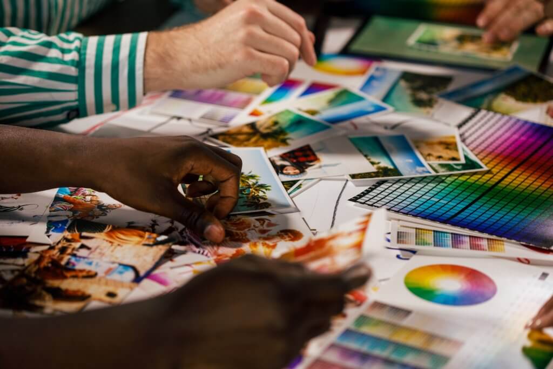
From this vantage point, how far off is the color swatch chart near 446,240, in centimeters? 76.8 centimeters
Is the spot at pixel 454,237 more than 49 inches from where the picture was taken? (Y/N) N
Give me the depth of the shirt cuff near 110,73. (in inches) 36.7 inches
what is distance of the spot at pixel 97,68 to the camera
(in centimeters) 93.0 centimeters
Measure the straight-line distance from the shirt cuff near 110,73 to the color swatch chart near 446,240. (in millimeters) 381 millimeters
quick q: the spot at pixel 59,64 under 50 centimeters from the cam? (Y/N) N
